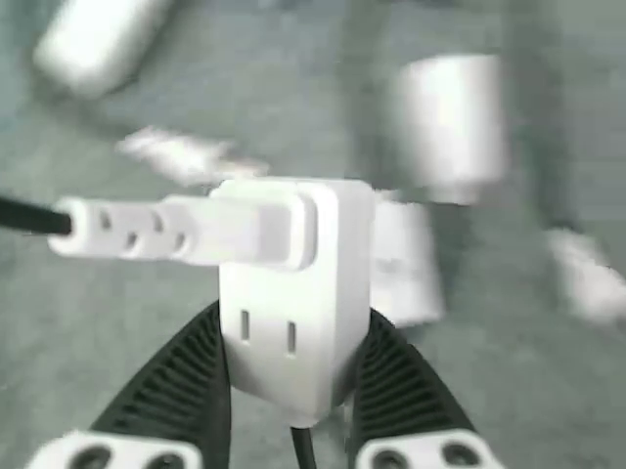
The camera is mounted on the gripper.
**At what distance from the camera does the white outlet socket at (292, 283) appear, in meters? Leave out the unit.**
0.101

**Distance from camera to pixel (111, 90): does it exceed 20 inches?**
No.

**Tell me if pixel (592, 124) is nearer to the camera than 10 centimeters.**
No.

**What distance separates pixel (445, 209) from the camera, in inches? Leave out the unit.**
8.0

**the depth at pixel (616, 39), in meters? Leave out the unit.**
0.202

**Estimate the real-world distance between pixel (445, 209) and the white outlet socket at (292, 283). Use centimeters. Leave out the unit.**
12.5

